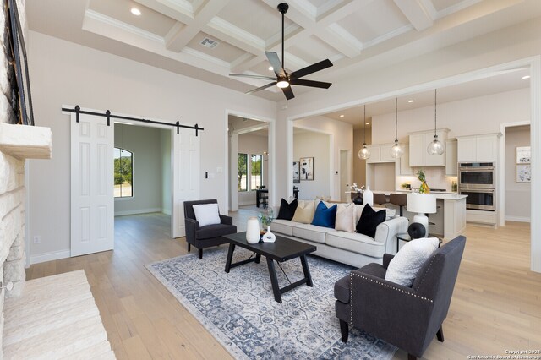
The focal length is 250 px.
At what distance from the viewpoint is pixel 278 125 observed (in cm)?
698

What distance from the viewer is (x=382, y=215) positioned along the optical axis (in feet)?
11.2

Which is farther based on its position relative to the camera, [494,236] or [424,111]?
[424,111]

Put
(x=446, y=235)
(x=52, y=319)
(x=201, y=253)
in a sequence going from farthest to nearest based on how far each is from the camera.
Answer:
(x=446, y=235)
(x=201, y=253)
(x=52, y=319)

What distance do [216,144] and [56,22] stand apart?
3221 millimetres

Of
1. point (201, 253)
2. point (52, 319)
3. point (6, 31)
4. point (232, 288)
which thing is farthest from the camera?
point (201, 253)

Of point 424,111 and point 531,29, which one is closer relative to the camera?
point 531,29

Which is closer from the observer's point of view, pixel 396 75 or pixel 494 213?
pixel 396 75

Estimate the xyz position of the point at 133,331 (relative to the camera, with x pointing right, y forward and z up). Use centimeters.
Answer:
(-119, 213, -131)

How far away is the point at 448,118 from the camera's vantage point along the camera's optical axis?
23.4 feet

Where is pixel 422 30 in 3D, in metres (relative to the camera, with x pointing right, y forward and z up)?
(2.30, 3.74, 2.27)

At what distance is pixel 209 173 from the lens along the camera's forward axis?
568 centimetres

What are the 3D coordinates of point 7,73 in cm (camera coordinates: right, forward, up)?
(-162, 153, 65)

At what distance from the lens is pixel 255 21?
12.5 feet

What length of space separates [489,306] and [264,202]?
326 inches

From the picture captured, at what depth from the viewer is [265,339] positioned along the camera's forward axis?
2.04m

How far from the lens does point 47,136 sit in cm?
142

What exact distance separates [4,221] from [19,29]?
145 centimetres

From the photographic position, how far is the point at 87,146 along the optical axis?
13.5 feet

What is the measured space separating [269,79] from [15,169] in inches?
109

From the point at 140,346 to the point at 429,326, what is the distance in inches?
83.4

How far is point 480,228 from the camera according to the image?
6.05m

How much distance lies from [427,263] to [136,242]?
497cm
